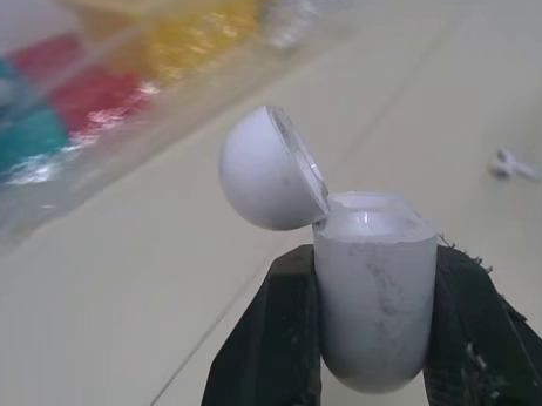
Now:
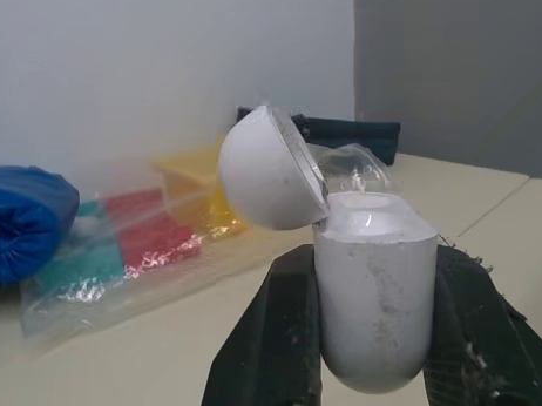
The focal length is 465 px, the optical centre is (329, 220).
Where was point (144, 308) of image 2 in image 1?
[111, 178]
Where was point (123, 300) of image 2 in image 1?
[84, 174]
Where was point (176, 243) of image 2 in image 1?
[125, 96]
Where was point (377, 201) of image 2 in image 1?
moved
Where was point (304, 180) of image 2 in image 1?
moved
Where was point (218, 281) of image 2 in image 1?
[185, 132]
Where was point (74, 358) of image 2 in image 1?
[51, 248]
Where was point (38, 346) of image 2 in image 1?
[1, 243]
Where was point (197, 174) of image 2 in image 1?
[121, 4]
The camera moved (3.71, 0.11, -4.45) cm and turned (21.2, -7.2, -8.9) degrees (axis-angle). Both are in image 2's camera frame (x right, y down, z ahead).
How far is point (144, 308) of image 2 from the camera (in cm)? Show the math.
Match in image 1: (111, 178)
Lens distortion: small
Without the rotation = (111, 178) rotated by (-21.2, 7.2, 8.9) degrees = (170, 322)
Disparity in x = 170 - 144 = 26 px
Pixels from centre = 170 - 329 = -159 px
Depth = (focal length * move right - pixels from centre * move ahead) / disparity = (465 * 3.71 - (-159) * (-4.45)) / 26 = (1725.15 - 707.55) / 26 = 1017.6 / 26 = 39.1 cm
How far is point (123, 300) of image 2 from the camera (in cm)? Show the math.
Match in image 1: (84, 174)
Lens distortion: small
Without the rotation = (84, 174) rotated by (-21.2, 7.2, 8.9) degrees = (147, 314)
Disparity in x = 147 - 123 = 24 px
Pixels from centre = 147 - 329 = -182 px
Depth = (focal length * move right - pixels from centre * move ahead) / disparity = (465 * 3.71 - (-182) * (-4.45)) / 24 = (1725.15 - 809.9) / 24 = 915.25 / 24 = 38.1 cm
